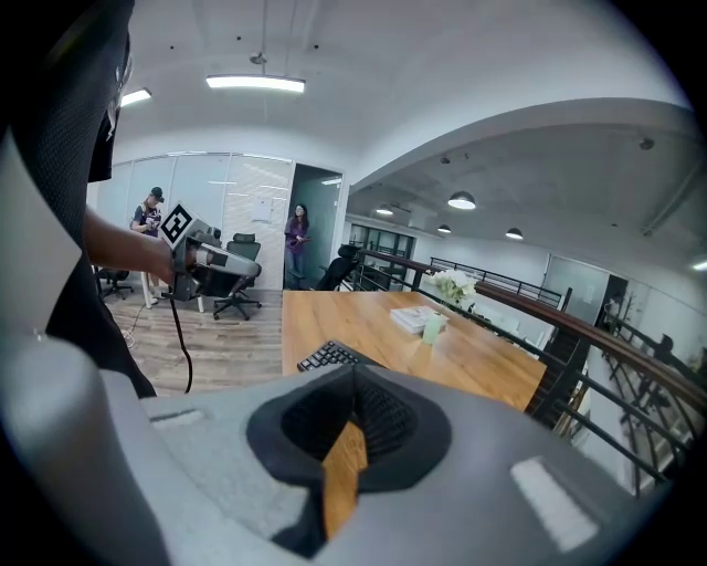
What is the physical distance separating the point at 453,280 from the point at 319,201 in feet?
9.92

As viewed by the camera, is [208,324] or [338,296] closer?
[338,296]

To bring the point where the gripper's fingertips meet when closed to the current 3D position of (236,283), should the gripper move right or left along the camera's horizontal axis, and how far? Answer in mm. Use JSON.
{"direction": "left", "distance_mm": 208}

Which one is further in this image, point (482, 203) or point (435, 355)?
point (482, 203)

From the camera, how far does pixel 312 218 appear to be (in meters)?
3.00

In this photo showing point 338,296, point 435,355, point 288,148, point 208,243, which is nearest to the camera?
point 208,243

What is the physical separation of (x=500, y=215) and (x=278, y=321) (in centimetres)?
683.2

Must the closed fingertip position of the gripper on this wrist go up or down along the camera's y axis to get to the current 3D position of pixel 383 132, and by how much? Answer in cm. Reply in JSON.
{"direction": "up", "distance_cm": 234.7}

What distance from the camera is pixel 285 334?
0.55 metres

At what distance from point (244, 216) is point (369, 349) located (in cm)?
303.2

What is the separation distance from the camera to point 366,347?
0.55 meters

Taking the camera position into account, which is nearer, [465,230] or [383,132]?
[383,132]

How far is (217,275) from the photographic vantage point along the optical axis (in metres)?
0.25

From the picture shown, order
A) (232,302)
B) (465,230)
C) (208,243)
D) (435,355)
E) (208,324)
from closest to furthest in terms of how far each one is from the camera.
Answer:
1. (208,243)
2. (435,355)
3. (208,324)
4. (232,302)
5. (465,230)

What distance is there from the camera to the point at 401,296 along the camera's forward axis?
1157mm

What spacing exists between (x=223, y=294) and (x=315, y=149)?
3.33 meters

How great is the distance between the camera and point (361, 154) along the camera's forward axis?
2740 mm

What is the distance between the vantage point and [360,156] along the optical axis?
277.9 centimetres

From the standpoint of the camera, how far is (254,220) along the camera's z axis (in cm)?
253.6

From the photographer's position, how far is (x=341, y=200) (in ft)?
9.91

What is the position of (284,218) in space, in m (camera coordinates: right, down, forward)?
(-1.246, -1.129, 2.731)

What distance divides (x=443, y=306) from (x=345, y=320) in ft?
2.48

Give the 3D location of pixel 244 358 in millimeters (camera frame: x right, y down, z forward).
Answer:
(-1006, 703, 1287)

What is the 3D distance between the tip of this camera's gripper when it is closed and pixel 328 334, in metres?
0.52

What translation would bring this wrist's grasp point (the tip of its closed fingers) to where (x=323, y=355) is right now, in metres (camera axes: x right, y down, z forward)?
(-0.082, 0.153, 0.336)

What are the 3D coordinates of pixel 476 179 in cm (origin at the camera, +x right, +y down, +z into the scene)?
(308.4, -258.8, 327.4)

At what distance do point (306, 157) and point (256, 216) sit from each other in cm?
136.5
